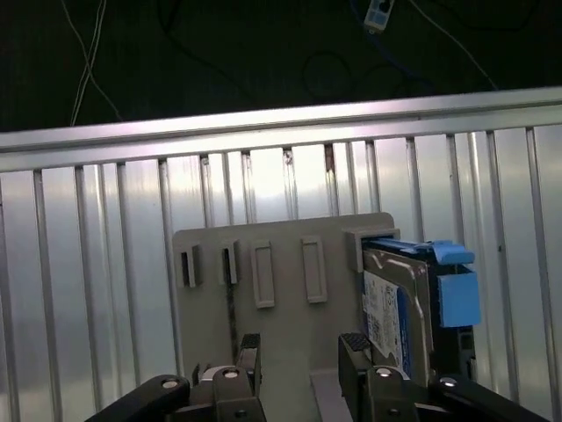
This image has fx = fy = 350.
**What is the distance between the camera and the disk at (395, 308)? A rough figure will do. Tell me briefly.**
The disk at (395, 308) is at a depth of 22cm.

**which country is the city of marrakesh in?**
morocco

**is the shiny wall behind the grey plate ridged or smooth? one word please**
ridged

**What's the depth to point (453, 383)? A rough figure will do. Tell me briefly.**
The estimated depth of point (453, 383) from the camera is 11cm.

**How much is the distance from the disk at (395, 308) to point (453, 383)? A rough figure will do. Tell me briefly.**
The distance from the disk at (395, 308) to point (453, 383) is 11cm.

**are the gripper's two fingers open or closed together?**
the fingers are open, with a gap between them.

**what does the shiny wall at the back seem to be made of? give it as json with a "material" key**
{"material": "metal"}

